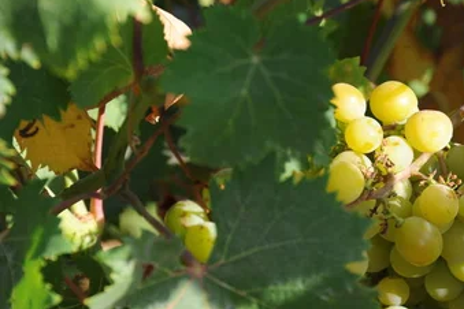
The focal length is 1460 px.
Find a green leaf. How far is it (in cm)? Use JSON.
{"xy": [252, 88], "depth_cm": 50.5}
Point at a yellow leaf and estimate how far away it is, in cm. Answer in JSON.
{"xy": [58, 141], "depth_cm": 59.5}
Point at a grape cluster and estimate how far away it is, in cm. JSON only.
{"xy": [441, 231], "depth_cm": 56.8}
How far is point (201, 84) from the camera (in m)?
0.501
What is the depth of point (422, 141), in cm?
57.0
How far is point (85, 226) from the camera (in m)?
0.559
